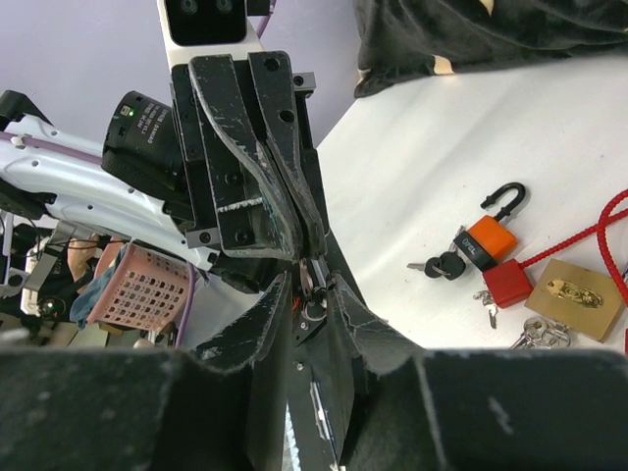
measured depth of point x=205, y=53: 19.8 cm.
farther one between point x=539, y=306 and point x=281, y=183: Point x=539, y=306.
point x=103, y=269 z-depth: 99.0 cm.
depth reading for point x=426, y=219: 44.8 cm.
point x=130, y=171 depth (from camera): 26.7 cm.
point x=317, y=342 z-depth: 49.3 cm.
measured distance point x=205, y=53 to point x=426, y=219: 32.1 cm.
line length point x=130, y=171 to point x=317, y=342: 31.9 cm.
